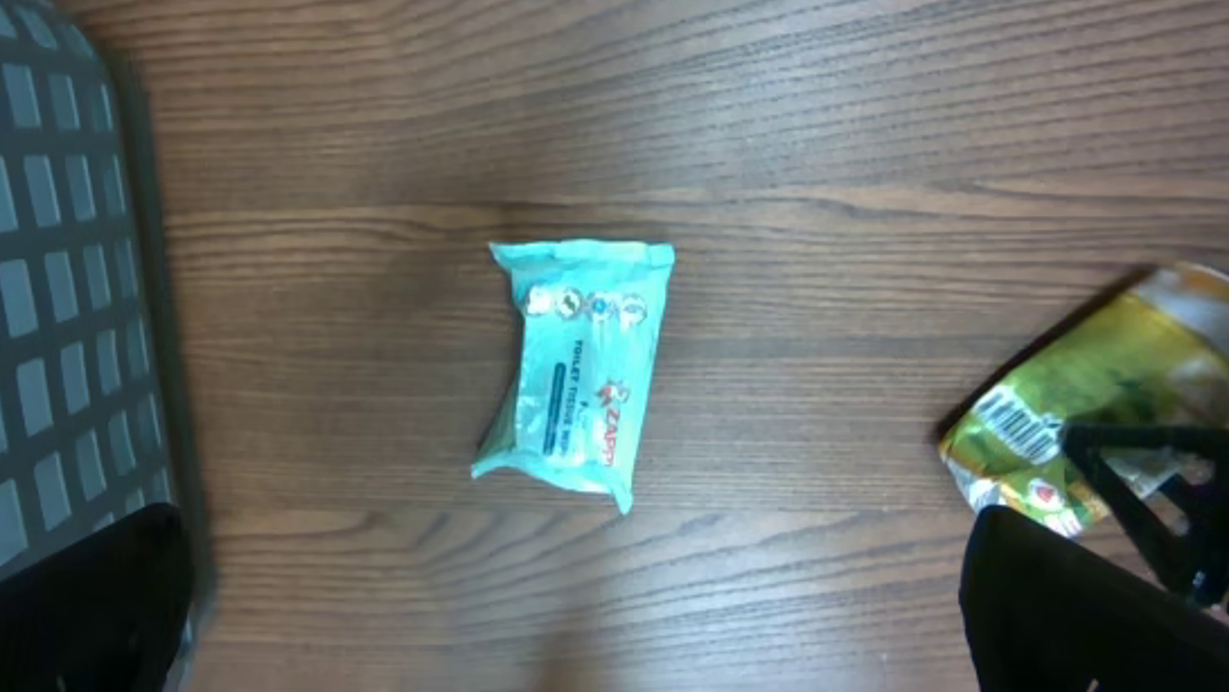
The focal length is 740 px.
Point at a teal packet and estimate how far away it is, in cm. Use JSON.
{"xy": [589, 285], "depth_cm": 34.3}
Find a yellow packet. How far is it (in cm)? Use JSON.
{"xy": [1171, 361], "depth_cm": 32.2}
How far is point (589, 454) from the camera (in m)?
0.344
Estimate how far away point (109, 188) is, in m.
0.313
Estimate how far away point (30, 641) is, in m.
0.065
